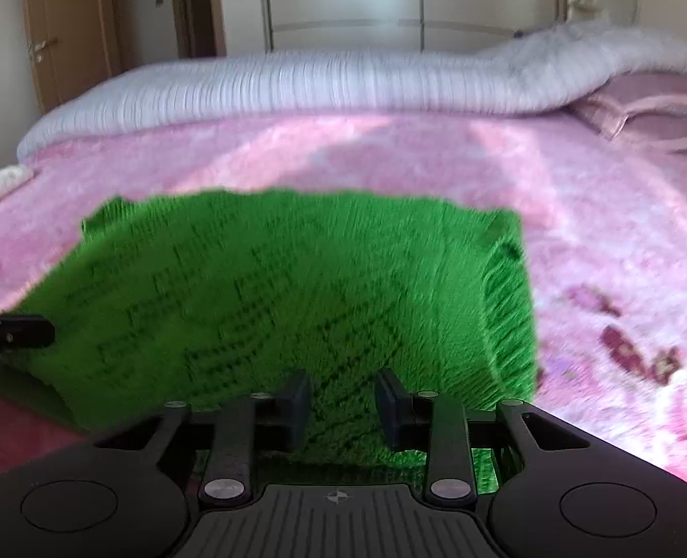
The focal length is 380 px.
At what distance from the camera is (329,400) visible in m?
0.172

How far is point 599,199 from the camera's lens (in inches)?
14.92

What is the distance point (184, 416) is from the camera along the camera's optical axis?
0.080 meters

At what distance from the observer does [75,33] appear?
127.7 cm

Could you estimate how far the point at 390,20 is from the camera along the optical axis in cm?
167.1

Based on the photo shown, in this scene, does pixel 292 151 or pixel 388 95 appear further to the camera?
pixel 388 95

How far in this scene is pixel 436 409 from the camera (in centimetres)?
8.8

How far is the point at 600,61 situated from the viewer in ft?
1.884

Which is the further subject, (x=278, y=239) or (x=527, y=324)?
(x=278, y=239)

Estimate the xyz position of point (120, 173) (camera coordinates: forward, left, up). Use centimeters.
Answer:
(54.0, 36.5, 17.6)

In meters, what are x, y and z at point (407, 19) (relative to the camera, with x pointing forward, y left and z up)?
(1.655, -0.339, 1.352)

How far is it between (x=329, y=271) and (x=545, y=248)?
0.616 feet

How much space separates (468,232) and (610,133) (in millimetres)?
614

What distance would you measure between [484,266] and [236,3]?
2.072 m

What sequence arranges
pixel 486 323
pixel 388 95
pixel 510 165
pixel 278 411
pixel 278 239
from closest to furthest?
1. pixel 278 411
2. pixel 486 323
3. pixel 278 239
4. pixel 510 165
5. pixel 388 95

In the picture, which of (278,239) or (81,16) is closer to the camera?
(278,239)

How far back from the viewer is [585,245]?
294mm

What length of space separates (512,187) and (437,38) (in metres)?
1.765

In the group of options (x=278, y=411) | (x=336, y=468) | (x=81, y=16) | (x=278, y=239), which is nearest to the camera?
(x=278, y=411)

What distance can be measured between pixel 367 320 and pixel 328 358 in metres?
0.032

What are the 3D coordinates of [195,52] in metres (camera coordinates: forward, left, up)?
(2.219, 1.031, 1.598)

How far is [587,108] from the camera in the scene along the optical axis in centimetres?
67.2

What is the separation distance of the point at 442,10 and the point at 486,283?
6.576 feet
